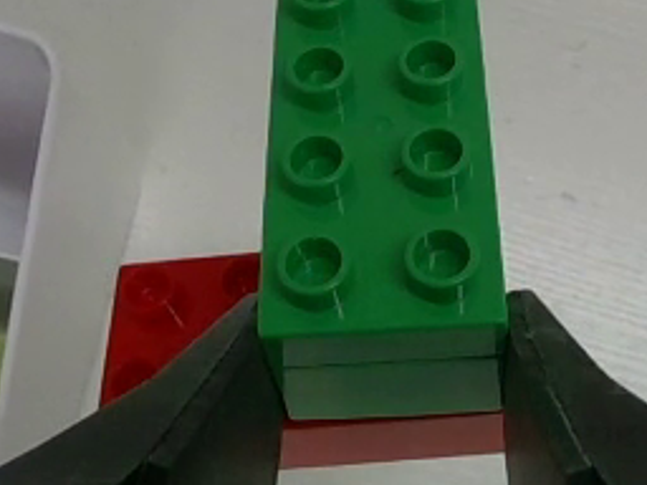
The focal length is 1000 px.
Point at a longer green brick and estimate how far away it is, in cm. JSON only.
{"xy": [382, 251], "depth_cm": 13.2}
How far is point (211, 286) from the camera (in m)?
0.165
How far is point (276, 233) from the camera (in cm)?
13.4
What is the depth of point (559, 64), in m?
0.377
